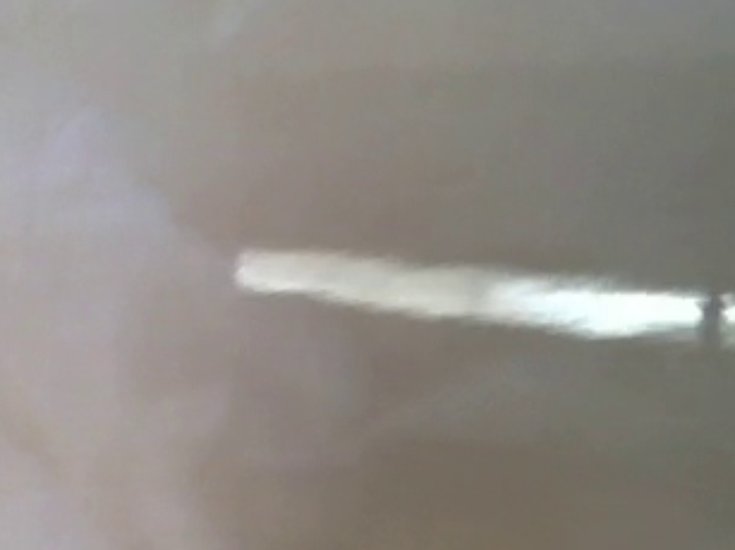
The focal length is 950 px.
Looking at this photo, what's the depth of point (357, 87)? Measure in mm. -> Estimated at 83 millimeters.
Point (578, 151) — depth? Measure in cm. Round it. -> The camera is 7 centimeters from point (578, 151).
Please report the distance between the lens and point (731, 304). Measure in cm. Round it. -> It's about 7 centimeters away.
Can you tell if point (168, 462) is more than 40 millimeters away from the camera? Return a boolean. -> True
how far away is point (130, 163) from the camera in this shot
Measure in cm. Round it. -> Maybe 9 centimeters.
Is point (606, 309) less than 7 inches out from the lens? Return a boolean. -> True
